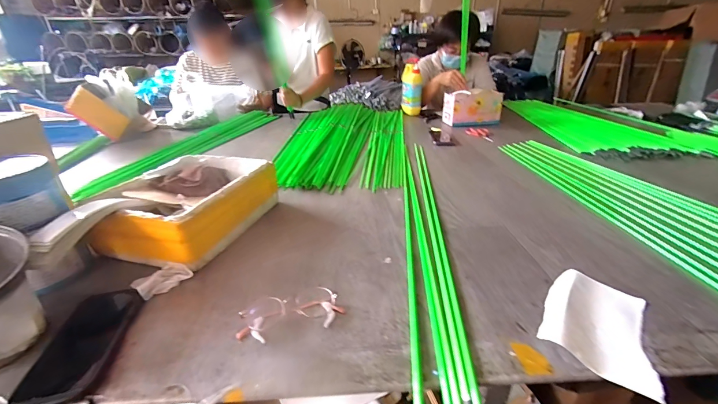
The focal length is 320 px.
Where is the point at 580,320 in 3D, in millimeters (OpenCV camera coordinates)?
(277, 148, 405)

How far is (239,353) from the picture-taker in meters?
0.392

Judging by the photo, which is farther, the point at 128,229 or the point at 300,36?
the point at 300,36

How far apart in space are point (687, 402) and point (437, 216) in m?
0.983

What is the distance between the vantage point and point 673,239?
584 mm

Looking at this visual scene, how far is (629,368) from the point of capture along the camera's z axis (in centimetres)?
35.3

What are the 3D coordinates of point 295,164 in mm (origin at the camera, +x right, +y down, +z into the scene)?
(-181, -107, 928)

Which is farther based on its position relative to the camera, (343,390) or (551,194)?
(551,194)

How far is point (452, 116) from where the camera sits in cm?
130.6

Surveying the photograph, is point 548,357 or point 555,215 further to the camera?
point 555,215

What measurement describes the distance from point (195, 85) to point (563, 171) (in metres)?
1.482

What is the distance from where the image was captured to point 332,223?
65.6cm

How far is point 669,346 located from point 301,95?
146.5 centimetres

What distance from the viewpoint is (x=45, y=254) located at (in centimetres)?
41.6

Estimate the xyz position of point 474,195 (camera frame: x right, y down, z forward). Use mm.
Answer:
(265, -14, 740)

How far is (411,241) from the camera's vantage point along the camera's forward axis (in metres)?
0.589

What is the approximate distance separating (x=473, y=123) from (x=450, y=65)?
0.404 m

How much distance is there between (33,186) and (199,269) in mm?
255

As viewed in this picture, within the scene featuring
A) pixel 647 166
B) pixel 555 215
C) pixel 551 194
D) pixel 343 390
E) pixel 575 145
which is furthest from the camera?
pixel 575 145

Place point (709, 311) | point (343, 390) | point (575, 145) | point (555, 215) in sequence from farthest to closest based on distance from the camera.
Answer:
point (575, 145)
point (555, 215)
point (709, 311)
point (343, 390)

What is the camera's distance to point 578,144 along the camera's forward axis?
108.0cm

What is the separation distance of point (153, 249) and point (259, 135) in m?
0.916

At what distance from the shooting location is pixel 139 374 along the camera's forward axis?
370mm
